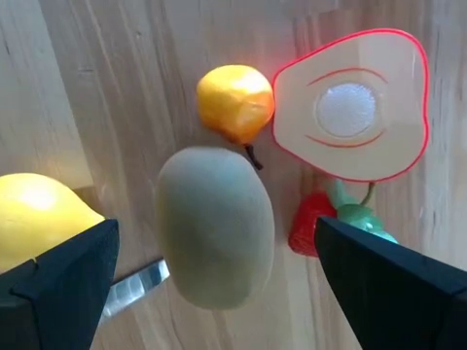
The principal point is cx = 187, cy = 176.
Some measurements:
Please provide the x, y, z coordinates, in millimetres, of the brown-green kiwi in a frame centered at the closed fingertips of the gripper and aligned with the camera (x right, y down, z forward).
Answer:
(-3, 0, -1)
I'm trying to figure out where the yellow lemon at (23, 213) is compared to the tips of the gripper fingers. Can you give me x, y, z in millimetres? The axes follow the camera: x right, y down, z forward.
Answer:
(-77, -3, 15)
